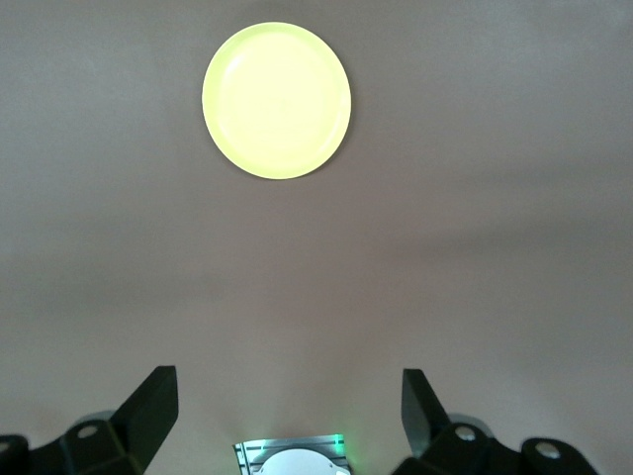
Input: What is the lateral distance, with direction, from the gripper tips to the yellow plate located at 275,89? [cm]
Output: I'd say 4.1 cm left.
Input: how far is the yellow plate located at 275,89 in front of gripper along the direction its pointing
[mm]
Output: That'd be 342 mm.
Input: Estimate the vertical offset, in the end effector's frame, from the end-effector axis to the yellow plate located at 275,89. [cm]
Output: It's 20.9 cm up.
